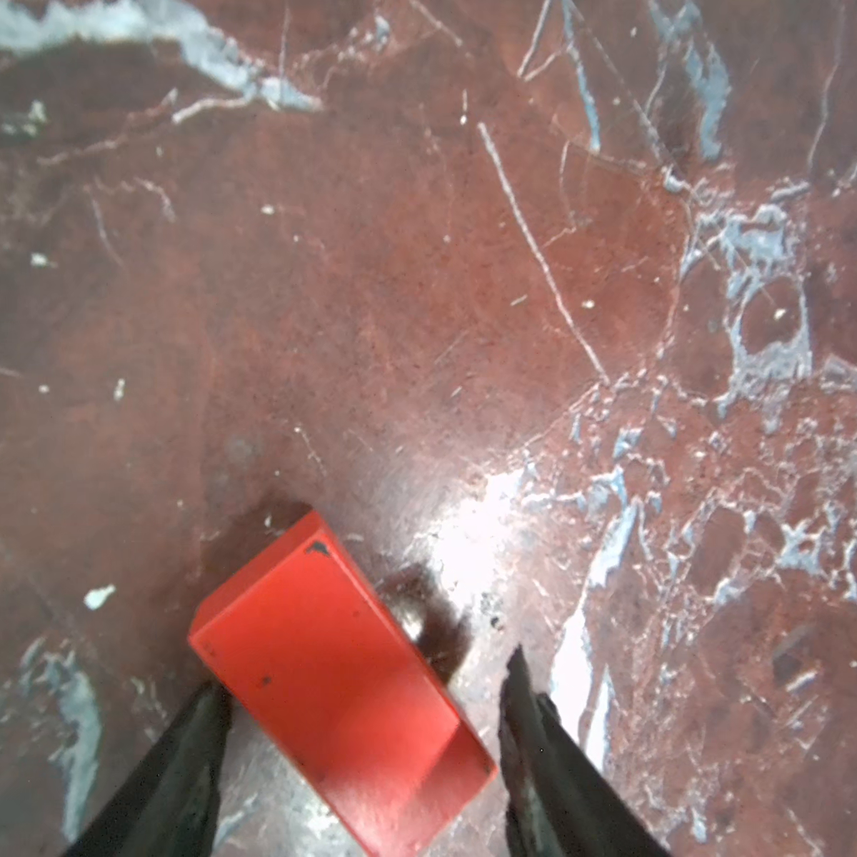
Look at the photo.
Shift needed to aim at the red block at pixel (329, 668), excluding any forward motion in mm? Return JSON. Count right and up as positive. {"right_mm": -6, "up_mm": 12}
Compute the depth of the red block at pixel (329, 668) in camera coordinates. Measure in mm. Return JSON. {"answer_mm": 88}
